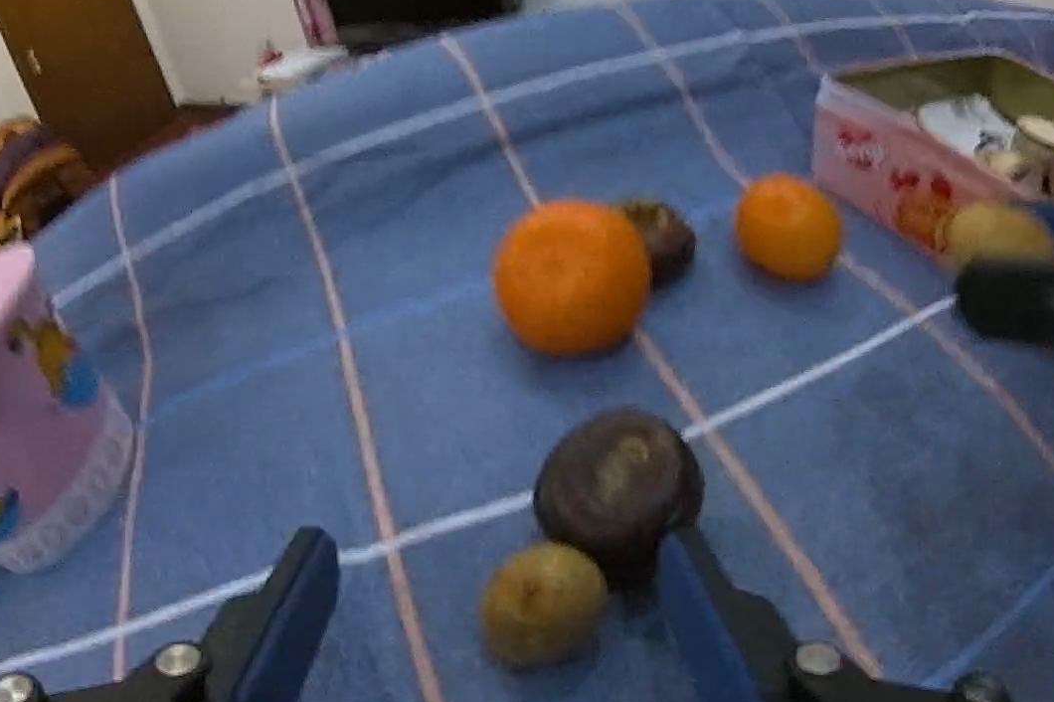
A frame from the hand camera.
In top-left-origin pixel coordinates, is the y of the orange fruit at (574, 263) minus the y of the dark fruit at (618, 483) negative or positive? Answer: negative
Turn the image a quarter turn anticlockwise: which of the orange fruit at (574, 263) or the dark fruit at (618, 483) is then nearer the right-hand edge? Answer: the dark fruit
